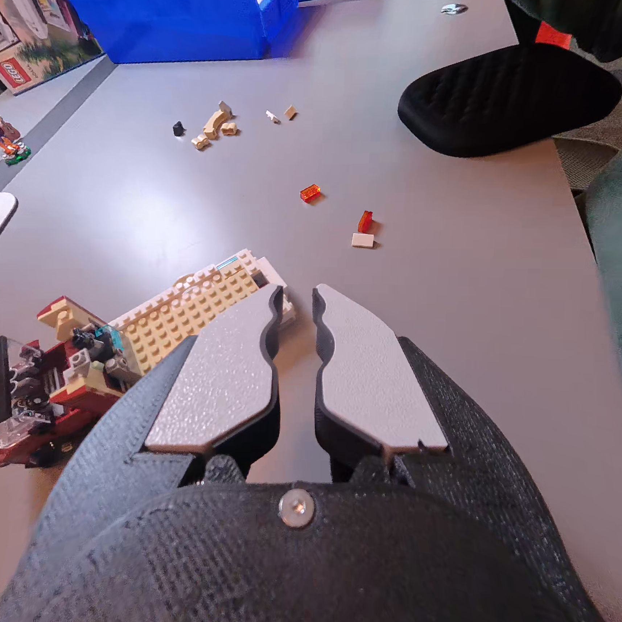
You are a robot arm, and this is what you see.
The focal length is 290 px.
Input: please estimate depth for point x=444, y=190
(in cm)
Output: 24.8 cm
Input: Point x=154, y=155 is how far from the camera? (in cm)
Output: 31.8 cm
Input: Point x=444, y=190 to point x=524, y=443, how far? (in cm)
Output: 19.2 cm
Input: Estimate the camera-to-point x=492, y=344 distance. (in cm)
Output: 18.2 cm
